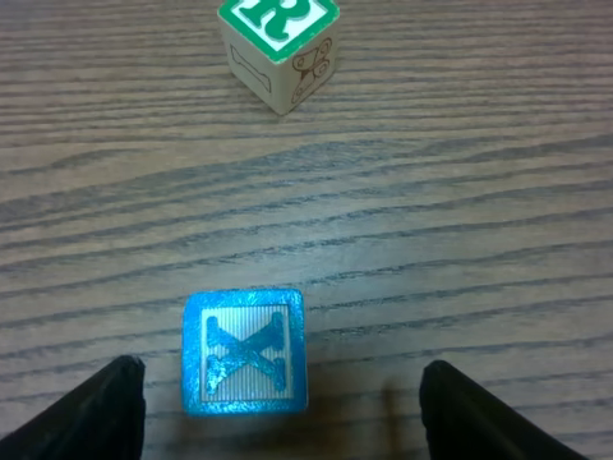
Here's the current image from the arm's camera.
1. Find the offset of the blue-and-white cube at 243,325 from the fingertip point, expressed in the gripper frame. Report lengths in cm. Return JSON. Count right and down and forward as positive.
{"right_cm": -1.3, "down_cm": -0.6, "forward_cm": 1.2}
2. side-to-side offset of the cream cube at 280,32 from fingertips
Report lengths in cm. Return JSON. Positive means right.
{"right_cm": -0.5}
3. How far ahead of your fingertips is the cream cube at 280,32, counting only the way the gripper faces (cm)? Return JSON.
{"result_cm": 7.1}
